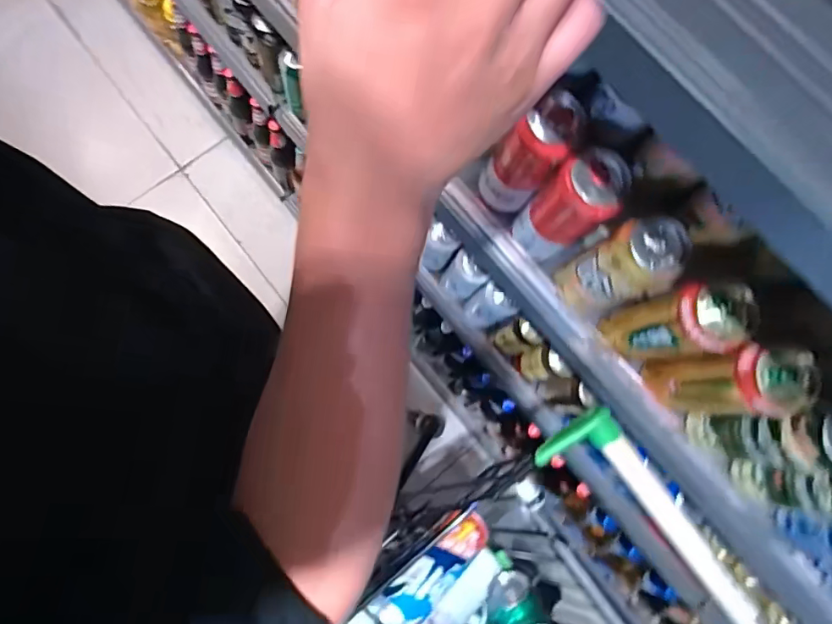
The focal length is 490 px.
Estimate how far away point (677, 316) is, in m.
0.461
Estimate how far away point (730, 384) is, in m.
0.448
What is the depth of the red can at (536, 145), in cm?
51.6
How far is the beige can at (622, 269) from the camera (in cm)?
49.4
